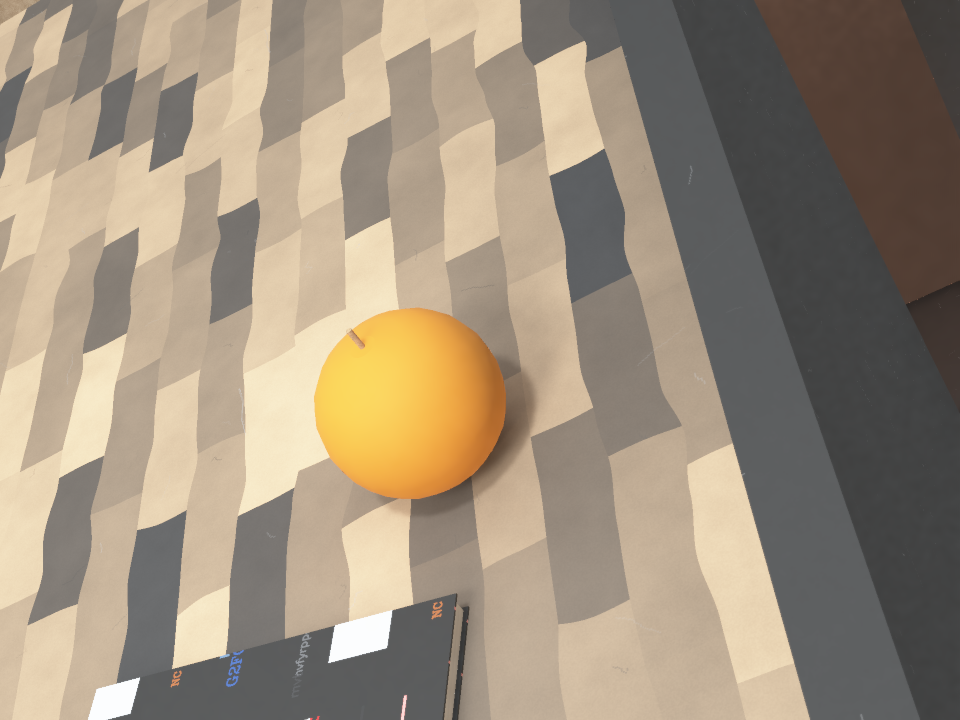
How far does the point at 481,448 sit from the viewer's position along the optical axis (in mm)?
601

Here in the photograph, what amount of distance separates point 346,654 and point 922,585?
253 mm

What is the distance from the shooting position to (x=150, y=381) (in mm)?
809

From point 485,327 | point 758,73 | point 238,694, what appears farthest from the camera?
point 758,73

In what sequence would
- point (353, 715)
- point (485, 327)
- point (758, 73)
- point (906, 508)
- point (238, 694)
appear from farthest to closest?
point (758, 73)
point (485, 327)
point (238, 694)
point (353, 715)
point (906, 508)

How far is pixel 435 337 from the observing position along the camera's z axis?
595 millimetres

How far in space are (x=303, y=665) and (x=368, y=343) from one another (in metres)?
0.128

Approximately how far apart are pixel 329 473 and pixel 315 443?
0.081 feet

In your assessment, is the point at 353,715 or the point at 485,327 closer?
the point at 353,715

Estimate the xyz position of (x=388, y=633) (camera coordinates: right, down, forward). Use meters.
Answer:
(-0.035, 0.104, 0.579)

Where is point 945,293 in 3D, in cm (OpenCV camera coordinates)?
(57.3, -8.2, 186.9)

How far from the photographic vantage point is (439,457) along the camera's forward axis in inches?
23.25

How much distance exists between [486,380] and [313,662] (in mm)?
129

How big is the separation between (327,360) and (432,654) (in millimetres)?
130

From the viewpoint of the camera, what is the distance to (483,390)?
597 millimetres

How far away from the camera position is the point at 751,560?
527 millimetres

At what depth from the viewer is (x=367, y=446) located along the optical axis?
58.9 cm

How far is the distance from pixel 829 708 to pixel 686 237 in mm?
153

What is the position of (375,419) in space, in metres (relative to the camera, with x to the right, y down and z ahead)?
(-0.040, 0.023, 0.585)

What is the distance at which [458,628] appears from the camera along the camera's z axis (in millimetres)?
572

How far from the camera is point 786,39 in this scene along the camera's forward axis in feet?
5.331

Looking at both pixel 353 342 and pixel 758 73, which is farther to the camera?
pixel 758 73

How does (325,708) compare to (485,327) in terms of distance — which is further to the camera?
(485,327)
